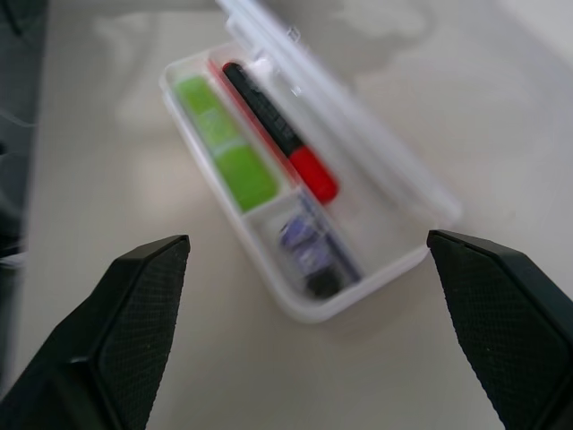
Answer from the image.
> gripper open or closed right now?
open, fingers spread apart
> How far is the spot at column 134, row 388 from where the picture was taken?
0.064 m.
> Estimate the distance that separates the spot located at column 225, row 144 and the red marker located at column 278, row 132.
0.032 m.
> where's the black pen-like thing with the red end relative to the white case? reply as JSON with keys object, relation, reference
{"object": "black pen-like item with red end", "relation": "in", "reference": "white case"}
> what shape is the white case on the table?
It's a long rectangle with rounded corners.
